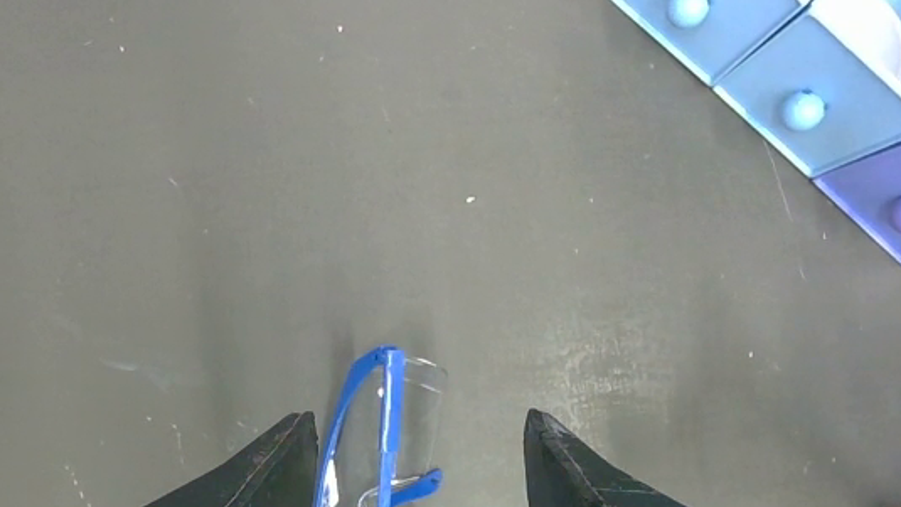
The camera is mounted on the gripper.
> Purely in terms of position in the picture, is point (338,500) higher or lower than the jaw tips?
Point (338,500) is lower in the picture.
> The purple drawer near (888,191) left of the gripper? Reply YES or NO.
NO
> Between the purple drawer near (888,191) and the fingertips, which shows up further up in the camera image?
The purple drawer near (888,191) is further up in the camera image.
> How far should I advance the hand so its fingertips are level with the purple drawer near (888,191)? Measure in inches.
7.4 inches in the pointing direction.
